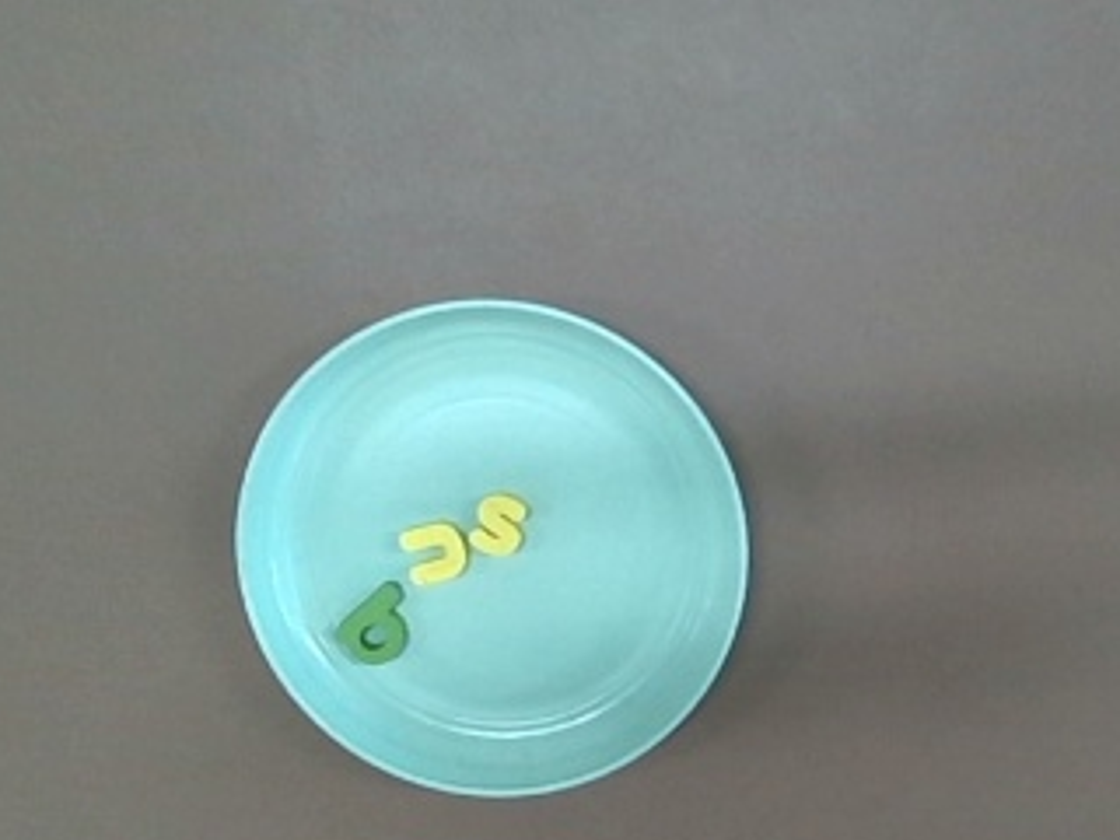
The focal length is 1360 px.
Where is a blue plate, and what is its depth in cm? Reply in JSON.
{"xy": [491, 512], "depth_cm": 54.2}
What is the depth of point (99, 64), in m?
0.513
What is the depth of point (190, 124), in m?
0.517
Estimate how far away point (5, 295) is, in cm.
53.4
